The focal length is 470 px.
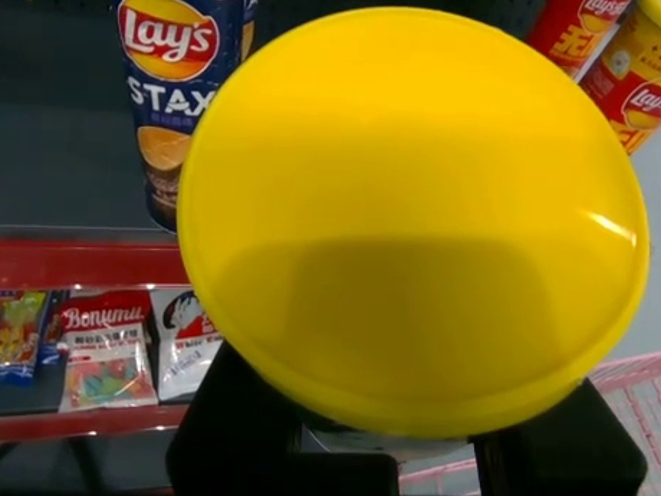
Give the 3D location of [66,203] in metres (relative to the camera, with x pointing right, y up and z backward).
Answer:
(-0.205, 0.034, -0.373)

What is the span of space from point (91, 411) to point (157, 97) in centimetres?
56.9

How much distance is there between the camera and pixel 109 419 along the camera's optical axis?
684 millimetres

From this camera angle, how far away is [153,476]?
0.978 meters

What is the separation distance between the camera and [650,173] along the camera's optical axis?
2341 millimetres

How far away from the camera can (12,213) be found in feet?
1.177

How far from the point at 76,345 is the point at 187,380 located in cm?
16.5

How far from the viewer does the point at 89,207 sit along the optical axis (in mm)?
373

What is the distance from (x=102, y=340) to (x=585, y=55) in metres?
0.709

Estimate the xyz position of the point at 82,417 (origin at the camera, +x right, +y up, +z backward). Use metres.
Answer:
(-0.348, -0.239, -0.670)

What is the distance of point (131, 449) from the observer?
3.282ft

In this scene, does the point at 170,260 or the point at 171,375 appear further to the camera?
the point at 171,375

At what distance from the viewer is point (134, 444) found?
100.5 cm

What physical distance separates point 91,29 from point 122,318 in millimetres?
396

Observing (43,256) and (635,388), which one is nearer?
(43,256)

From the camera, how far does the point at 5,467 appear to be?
37.40 inches

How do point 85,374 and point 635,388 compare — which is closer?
point 85,374
